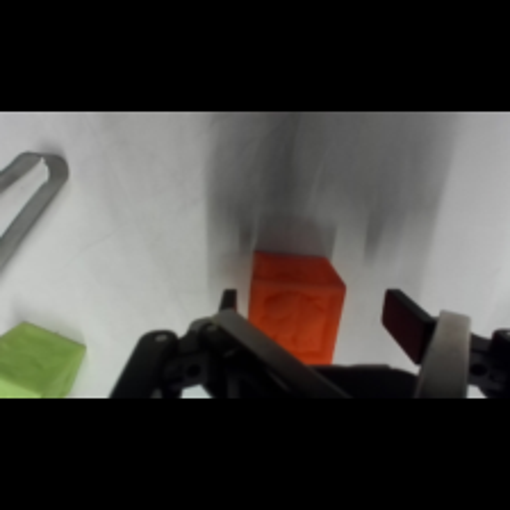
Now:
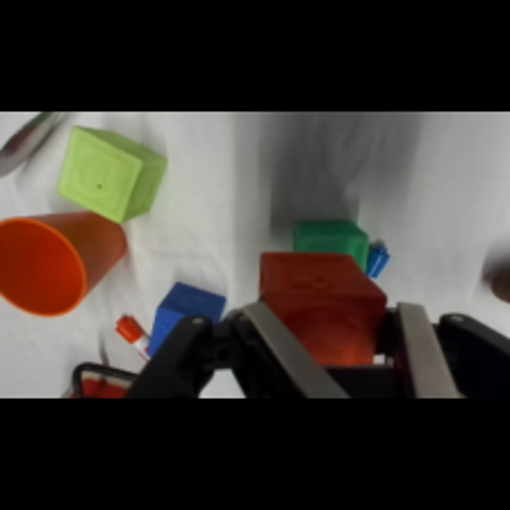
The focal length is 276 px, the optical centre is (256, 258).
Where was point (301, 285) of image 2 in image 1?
moved
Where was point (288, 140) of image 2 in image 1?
hidden
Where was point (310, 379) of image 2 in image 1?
on the gripper
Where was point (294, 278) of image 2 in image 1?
moved
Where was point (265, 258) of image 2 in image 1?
moved
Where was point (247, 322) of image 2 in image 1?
on the gripper
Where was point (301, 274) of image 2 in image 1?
moved
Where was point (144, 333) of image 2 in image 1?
out of view
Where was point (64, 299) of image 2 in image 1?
out of view
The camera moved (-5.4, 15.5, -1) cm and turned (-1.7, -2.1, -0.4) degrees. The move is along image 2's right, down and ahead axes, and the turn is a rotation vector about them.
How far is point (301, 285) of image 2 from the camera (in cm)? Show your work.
Match in image 1: it moved, so can't triangulate
Estimated depth ≈ 12.9 cm
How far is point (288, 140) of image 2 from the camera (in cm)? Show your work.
Match in image 1: hidden, so can't triangulate
Estimated depth ≈ 23.4 cm
